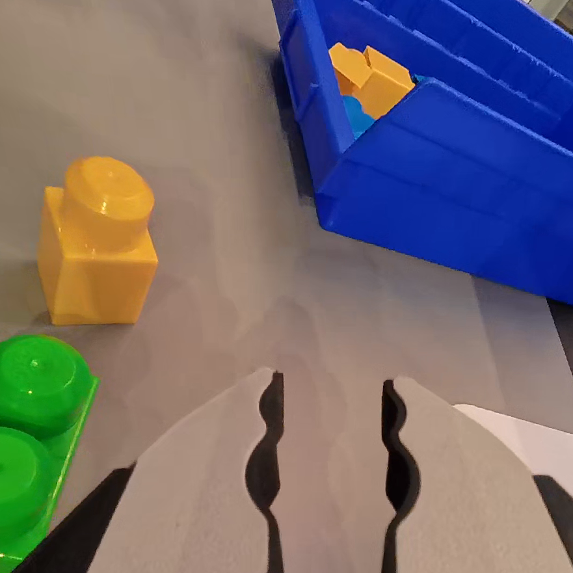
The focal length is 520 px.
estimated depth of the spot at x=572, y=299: 408 mm
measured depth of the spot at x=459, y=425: 101 mm
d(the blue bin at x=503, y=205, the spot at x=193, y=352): 204 mm
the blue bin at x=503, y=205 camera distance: 316 mm
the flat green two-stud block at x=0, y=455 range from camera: 130 mm
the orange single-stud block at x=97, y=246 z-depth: 189 mm
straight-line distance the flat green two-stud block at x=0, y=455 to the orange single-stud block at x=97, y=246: 80 mm
